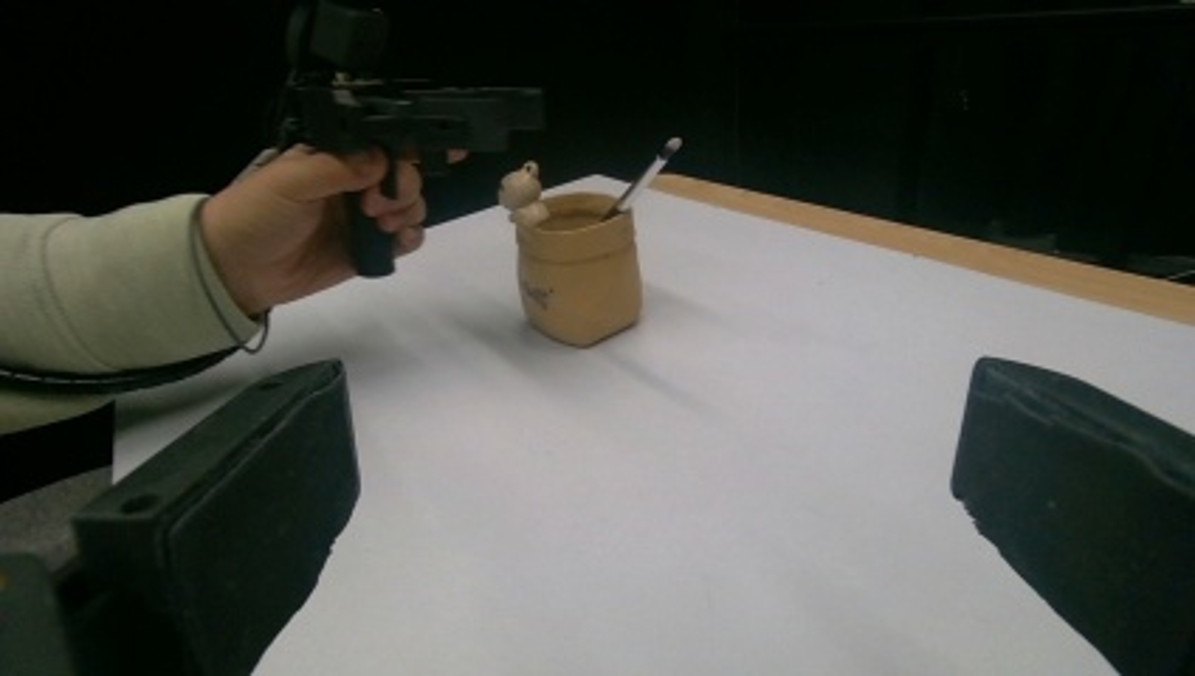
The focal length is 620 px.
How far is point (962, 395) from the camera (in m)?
0.302
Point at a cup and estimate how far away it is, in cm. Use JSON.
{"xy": [579, 254], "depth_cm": 35.8}
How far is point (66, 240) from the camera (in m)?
0.324
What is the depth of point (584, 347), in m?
0.385
